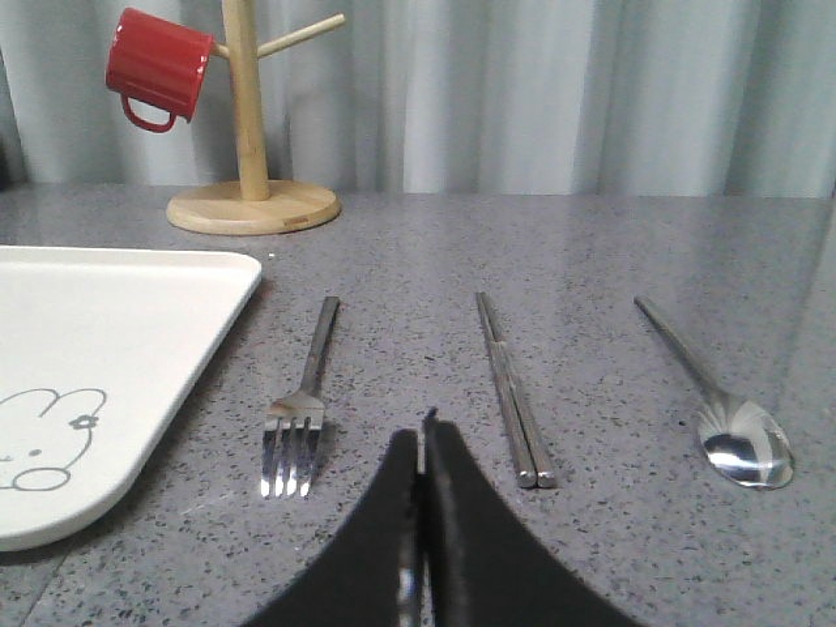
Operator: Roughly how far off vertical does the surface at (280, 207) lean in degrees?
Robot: Around 88 degrees.
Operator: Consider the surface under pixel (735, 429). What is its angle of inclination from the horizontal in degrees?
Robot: Around 7 degrees.
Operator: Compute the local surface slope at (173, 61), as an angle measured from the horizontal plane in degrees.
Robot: Around 69 degrees.
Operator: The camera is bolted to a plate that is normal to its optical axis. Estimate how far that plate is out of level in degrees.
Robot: Around 65 degrees.
